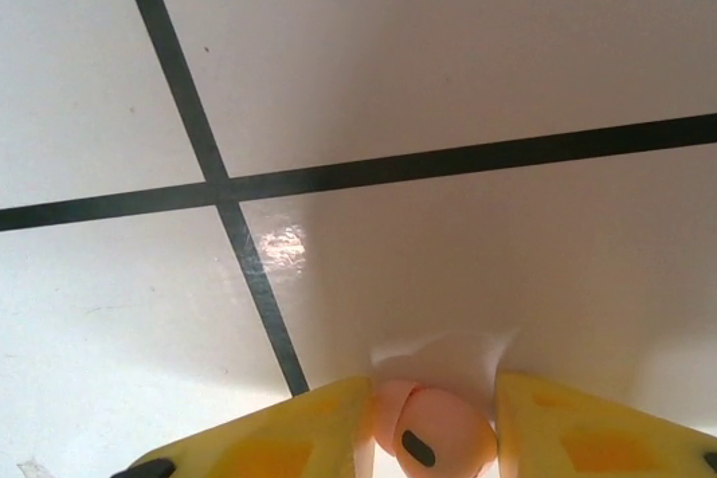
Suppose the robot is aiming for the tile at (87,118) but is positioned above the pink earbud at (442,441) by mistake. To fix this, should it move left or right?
left
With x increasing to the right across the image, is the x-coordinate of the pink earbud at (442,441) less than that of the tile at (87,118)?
no
